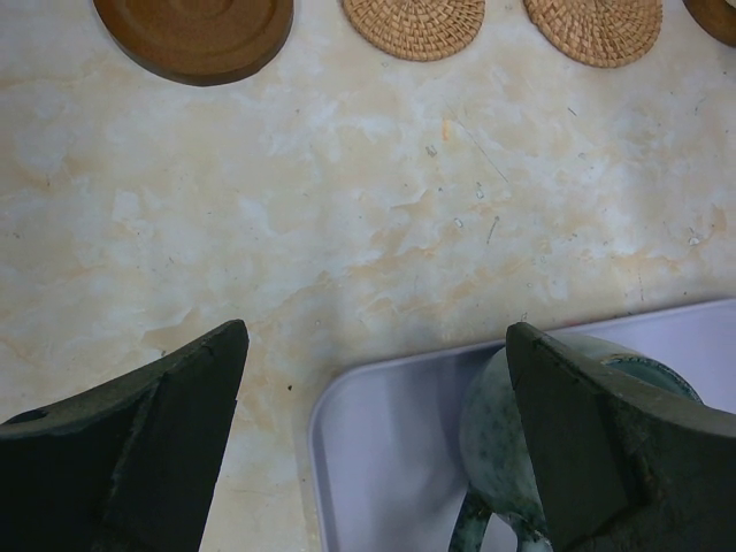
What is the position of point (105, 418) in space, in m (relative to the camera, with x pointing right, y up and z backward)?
(-0.045, -0.024, -0.074)

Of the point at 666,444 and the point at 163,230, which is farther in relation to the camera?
the point at 163,230

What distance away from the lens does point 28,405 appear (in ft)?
0.701

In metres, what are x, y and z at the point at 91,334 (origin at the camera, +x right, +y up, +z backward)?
(-0.142, -0.029, -0.224)

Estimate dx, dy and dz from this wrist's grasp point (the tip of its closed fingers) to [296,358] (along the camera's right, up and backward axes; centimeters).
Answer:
(-4.2, -2.4, -9.1)

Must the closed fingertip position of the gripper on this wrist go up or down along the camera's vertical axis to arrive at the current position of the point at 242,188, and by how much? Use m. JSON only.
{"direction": "up", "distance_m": 0.068}

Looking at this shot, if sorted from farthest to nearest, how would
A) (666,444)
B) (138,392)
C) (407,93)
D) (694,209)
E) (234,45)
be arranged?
(694,209) → (407,93) → (234,45) → (138,392) → (666,444)

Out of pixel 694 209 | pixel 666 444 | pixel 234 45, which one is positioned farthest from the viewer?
pixel 694 209

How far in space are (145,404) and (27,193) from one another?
0.678 ft

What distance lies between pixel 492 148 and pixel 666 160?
5.05 inches

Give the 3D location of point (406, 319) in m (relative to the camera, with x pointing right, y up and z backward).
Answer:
(0.018, -0.024, -0.255)

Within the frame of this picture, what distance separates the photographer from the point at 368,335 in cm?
24.9

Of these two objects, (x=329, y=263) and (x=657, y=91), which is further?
(x=657, y=91)

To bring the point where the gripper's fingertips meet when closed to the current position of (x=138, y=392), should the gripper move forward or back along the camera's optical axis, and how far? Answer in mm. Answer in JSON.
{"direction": "back", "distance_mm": 61}

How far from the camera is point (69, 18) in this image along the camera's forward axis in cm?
24.6

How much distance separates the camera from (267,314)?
0.241m

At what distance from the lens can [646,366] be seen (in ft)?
0.592

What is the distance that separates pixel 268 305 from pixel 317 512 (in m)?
0.108

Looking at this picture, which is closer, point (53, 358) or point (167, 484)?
point (167, 484)

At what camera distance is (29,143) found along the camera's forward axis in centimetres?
23.2

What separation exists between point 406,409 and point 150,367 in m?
0.164

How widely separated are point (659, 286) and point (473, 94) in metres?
0.173

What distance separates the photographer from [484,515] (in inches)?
8.45

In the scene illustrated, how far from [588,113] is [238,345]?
27.7 centimetres

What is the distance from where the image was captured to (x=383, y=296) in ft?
0.834

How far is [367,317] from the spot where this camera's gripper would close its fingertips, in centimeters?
10.2

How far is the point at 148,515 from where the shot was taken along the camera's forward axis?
0.287 ft
